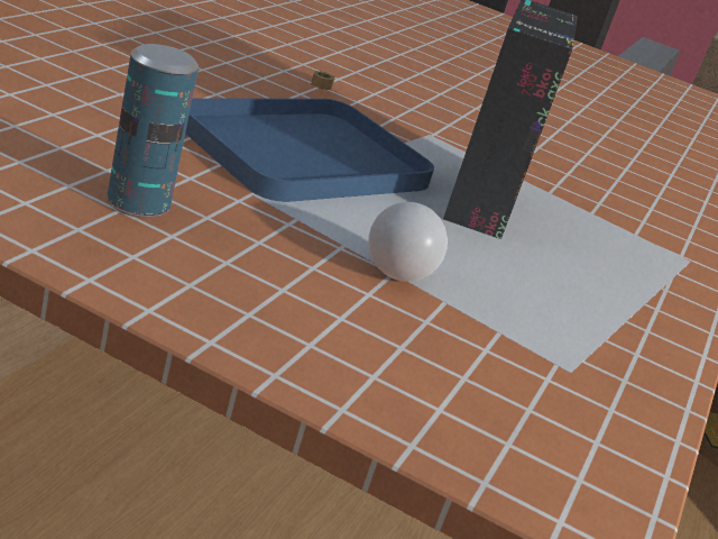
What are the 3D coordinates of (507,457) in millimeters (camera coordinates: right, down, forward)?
(100, 127, 687)

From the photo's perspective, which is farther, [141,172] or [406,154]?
[406,154]

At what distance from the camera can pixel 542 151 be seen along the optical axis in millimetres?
1272

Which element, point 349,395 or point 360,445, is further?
point 349,395

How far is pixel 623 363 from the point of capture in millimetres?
846

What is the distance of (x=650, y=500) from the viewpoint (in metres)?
0.687

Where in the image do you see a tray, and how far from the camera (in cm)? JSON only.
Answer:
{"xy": [305, 148], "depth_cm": 106.1}

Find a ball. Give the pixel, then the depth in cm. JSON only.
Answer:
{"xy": [407, 241], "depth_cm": 82.6}

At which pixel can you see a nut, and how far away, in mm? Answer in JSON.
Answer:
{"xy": [322, 80], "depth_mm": 1247}

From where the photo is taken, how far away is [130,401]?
2.132 metres

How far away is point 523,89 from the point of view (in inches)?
36.74

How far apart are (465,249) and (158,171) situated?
0.984 feet

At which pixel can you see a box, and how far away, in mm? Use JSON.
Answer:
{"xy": [512, 117], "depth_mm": 946}

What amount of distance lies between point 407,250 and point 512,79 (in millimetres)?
215

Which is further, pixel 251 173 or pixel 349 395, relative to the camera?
pixel 251 173

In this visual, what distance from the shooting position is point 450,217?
1.000 metres

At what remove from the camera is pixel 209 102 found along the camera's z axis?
1.061m

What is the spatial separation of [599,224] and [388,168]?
23.9 centimetres

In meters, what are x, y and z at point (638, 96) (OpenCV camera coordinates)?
(0.452, -0.280, 1.647)

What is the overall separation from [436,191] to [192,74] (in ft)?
1.144

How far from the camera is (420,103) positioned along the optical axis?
1306mm
